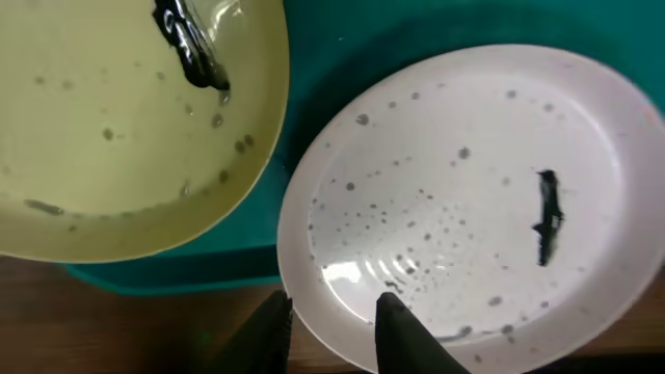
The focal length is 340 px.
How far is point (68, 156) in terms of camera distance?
0.149 m

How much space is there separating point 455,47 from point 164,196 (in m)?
0.151

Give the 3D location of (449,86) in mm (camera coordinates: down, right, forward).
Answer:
(-43, 49, 142)

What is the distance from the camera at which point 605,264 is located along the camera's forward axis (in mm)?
181

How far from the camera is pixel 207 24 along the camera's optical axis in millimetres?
128

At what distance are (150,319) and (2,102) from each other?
16.0cm

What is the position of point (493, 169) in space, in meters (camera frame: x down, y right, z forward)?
(-0.009, 0.076, 0.162)

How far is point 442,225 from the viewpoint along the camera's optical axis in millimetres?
174

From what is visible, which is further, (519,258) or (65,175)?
(519,258)

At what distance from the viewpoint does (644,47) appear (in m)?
0.142

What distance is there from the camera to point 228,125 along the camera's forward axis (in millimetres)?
150

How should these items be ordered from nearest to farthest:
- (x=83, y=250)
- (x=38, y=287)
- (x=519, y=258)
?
1. (x=83, y=250)
2. (x=519, y=258)
3. (x=38, y=287)

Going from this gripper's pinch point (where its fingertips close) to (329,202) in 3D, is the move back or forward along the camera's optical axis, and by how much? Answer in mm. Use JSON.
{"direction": "forward", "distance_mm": 72}

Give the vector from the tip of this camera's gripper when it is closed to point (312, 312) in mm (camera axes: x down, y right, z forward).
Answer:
(32, -11, 84)

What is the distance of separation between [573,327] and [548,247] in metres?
0.051

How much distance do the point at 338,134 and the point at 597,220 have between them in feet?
0.472

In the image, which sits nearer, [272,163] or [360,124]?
[360,124]

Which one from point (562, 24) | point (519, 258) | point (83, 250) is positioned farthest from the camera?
point (519, 258)

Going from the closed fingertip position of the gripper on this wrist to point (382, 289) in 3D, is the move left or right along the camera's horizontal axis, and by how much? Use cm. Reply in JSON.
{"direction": "right", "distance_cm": 2.8}

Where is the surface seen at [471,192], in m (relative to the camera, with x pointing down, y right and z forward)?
(0.002, 0.068, 0.167)

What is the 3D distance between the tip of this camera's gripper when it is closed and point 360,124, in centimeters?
8.2

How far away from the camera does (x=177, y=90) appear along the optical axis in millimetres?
141

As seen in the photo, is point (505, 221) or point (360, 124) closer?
point (360, 124)

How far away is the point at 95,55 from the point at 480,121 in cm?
16.2

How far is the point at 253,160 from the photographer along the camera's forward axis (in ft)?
0.490

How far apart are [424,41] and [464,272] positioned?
123mm

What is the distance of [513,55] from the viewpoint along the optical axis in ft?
0.431
